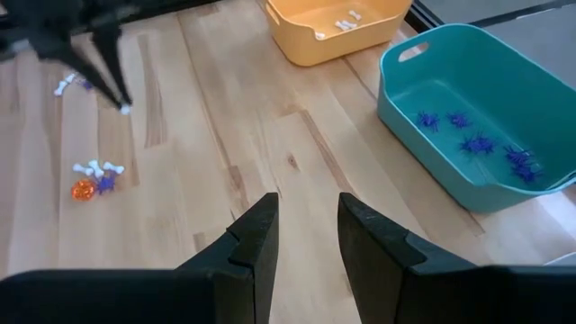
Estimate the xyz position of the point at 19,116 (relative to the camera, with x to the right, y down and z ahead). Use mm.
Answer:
(-358, -58, 389)

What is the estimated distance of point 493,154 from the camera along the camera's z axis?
33.3 centimetres

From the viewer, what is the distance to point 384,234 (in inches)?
2.89

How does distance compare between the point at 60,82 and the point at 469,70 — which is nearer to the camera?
the point at 469,70

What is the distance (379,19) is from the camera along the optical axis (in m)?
0.47

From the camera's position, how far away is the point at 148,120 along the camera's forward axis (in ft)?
1.25

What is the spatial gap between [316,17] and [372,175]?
0.978 feet

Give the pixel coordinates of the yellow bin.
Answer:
[337, 26]

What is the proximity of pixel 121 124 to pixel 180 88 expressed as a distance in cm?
9.1

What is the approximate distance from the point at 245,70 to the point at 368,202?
255 millimetres

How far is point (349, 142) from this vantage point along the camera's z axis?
35.3 cm

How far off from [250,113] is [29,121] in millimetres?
295

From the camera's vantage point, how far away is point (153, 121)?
0.38m

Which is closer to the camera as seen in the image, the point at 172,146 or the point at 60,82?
the point at 172,146

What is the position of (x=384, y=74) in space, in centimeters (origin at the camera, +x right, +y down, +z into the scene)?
(11.6, -10.0, 33.9)

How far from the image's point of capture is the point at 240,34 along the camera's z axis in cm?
47.0

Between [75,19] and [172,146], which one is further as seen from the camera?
[172,146]

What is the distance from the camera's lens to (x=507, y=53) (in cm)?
31.9
